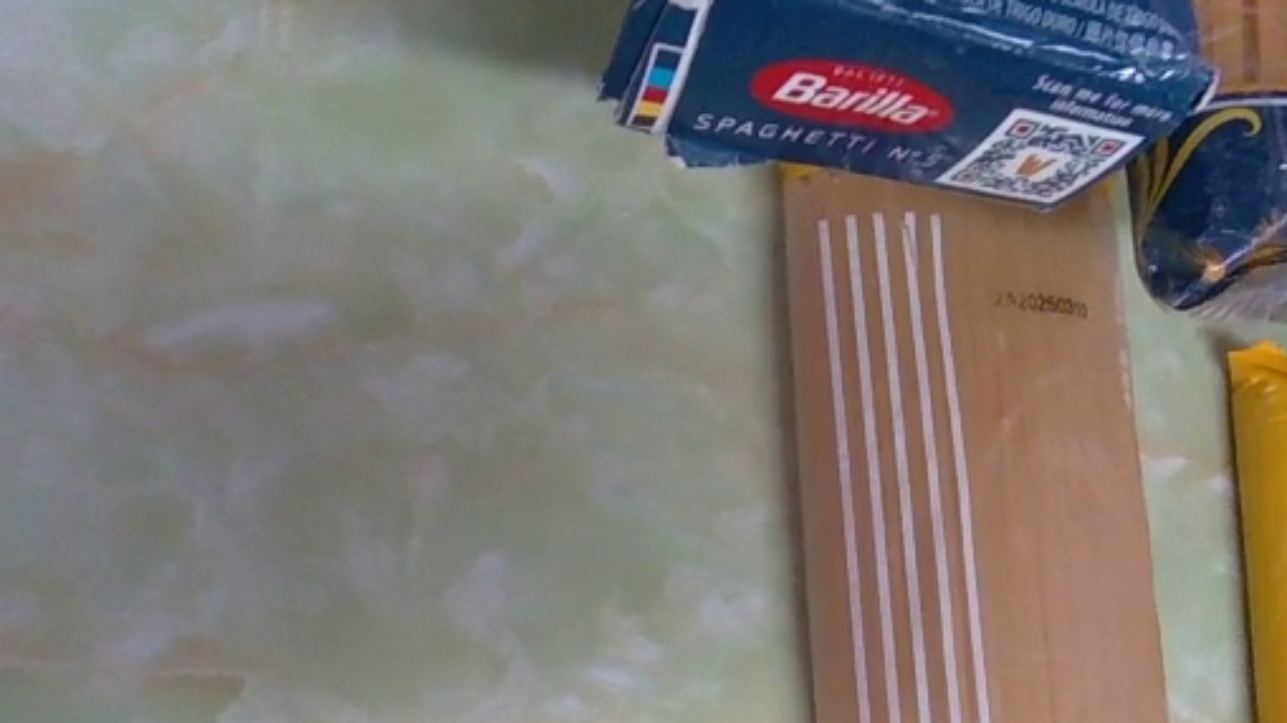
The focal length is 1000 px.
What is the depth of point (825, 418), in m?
0.20
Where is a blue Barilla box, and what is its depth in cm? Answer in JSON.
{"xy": [979, 44], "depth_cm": 11.5}
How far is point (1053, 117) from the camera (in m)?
0.13
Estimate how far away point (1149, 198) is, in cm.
15.5
